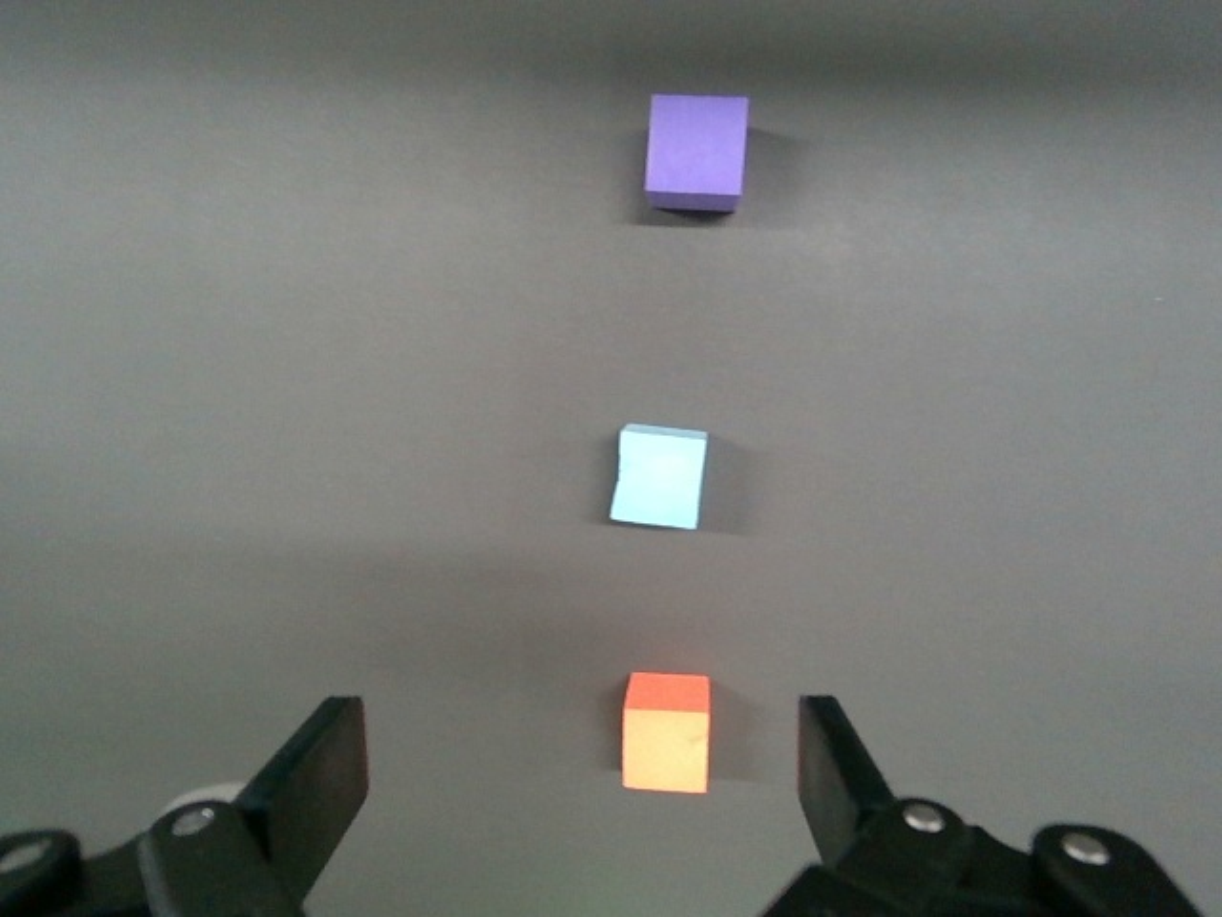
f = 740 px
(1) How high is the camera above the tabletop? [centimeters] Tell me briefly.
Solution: The camera is at 55.3 centimetres.
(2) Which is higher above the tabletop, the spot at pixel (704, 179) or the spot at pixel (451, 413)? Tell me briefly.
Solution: The spot at pixel (704, 179) is higher.
